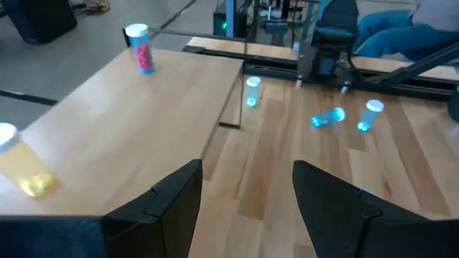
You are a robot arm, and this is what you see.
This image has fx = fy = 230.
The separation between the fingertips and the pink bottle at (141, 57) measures 27.0 cm.
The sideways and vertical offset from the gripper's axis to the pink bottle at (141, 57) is 13.2 cm to the left and 4.2 cm up.
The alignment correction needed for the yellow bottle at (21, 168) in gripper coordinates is 16.9 cm to the left and 3.1 cm down.
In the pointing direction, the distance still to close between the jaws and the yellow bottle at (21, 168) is 5.7 cm.
